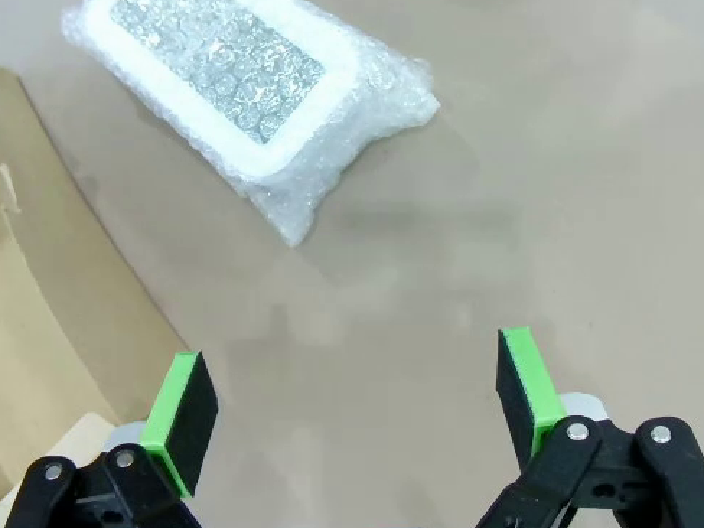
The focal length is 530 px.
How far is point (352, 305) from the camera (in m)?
0.25
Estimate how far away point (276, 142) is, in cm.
20.5
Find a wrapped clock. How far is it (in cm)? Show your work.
Pixel: (220, 69)
Edges: (181, 137), (306, 3)
Apparent size = sqrt((306 - 181)**2 + (137 - 3)**2) = 183 px
True size ~ 7.7 cm
Depth = focal length * true size / apparent size = 530 * 7.7 / 183 = 22.3 cm
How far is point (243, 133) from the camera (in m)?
0.21
